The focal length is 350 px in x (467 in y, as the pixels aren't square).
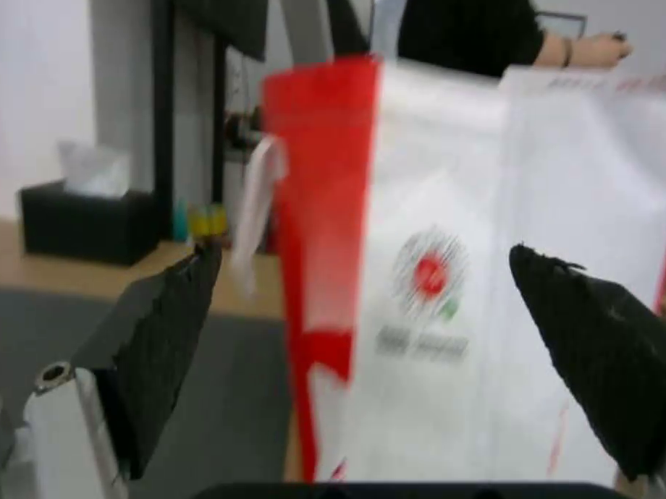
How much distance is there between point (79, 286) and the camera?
598 mm

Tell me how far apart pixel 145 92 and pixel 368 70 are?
97.2 centimetres

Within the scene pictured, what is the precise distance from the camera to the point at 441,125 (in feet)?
0.648

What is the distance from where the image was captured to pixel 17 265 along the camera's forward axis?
611 mm

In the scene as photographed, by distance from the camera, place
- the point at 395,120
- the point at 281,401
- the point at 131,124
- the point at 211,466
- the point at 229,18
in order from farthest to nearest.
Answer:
the point at 229,18, the point at 131,124, the point at 281,401, the point at 211,466, the point at 395,120

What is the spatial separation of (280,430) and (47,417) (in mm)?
356

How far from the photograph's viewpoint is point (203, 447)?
0.362 m

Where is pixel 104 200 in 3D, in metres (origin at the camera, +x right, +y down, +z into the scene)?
(-0.430, -0.069, 0.661)

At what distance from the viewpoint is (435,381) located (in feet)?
0.744

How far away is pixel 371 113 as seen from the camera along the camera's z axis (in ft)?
0.648

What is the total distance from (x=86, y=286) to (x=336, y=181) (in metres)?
0.581

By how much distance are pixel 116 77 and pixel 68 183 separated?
0.863 ft

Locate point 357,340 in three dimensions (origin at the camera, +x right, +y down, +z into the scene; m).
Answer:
(0.015, 0.044, 0.228)

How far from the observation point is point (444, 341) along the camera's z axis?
222 mm

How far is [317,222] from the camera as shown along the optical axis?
228 millimetres

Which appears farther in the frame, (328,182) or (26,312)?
(26,312)

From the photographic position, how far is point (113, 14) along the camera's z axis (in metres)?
0.809

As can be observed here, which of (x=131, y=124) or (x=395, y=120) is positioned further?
(x=131, y=124)

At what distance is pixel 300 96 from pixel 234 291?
49.6 cm

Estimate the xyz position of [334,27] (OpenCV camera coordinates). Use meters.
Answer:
(0.002, -0.757, 1.601)

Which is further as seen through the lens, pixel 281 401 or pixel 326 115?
pixel 281 401

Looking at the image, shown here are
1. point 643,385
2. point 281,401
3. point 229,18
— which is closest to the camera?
point 643,385

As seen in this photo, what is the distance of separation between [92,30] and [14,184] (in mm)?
321
